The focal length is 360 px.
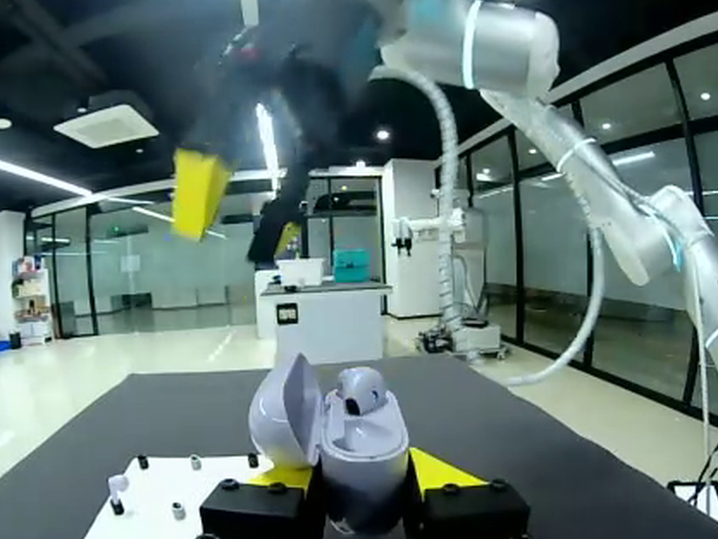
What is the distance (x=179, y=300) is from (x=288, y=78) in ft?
17.956

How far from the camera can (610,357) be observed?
7.177ft

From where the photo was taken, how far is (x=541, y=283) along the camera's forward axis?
3.135 m

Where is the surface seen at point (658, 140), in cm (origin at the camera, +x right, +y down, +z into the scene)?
(211.3, -103.2, 183.1)

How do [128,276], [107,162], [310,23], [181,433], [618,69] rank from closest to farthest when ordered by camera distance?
[310,23] < [181,433] < [618,69] < [107,162] < [128,276]

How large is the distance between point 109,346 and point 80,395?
1949 mm

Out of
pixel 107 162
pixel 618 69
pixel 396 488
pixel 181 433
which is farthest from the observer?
pixel 107 162

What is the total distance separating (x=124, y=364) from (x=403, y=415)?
3.572m

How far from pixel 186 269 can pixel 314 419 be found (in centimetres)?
552.4

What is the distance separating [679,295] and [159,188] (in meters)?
6.364

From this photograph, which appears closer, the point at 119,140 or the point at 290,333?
the point at 290,333

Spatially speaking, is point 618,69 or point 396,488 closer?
point 396,488

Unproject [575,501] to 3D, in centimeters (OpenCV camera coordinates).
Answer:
(17.9, 18.6, 21.3)

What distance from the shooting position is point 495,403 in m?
0.451

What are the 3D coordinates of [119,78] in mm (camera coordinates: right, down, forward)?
(-2251, -1891, 2531)

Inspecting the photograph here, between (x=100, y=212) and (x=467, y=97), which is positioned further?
(x=100, y=212)

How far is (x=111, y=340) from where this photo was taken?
421.7 centimetres

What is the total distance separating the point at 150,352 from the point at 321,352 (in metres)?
2.309

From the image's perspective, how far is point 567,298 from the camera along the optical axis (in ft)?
9.052

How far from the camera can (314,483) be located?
0.097 metres

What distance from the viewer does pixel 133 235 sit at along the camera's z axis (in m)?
4.934

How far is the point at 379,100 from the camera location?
3709 mm

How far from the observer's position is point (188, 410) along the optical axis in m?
0.453
